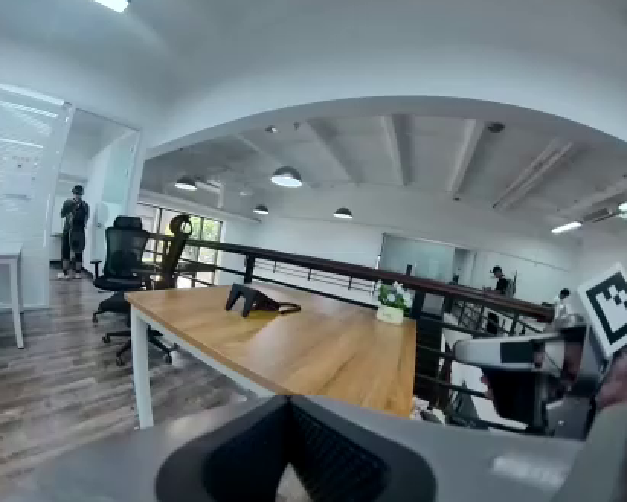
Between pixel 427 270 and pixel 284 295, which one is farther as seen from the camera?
pixel 427 270

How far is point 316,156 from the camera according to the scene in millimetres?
5552

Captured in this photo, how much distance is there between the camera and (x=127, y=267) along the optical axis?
2.181m

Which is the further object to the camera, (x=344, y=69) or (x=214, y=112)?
(x=214, y=112)

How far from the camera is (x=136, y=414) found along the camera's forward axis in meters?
0.856

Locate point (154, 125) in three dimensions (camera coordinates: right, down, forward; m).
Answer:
(-2.164, -1.853, 2.641)

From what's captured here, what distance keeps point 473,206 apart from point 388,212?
2.298 m

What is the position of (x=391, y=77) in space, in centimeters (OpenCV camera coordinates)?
(55.4, -119.0, 139.8)

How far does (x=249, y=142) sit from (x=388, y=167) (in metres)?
3.340

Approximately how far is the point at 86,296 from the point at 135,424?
2.735m

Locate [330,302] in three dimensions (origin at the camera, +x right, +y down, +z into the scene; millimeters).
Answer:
(97, 288, 1263)

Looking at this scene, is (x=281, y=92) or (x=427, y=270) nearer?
(x=281, y=92)

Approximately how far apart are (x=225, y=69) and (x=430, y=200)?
568.0cm

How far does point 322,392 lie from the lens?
1.318 feet

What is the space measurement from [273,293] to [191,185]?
16.536ft

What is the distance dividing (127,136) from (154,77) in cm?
94.0

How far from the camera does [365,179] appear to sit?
6275 millimetres

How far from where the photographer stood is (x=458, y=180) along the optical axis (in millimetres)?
5037

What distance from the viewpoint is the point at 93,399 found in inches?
32.02

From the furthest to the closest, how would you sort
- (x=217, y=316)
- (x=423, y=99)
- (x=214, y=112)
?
(x=214, y=112)
(x=423, y=99)
(x=217, y=316)

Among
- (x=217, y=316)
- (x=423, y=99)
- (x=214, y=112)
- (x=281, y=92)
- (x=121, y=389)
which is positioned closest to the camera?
(x=217, y=316)

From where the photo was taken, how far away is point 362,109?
5.306 feet

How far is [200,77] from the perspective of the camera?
234.8cm
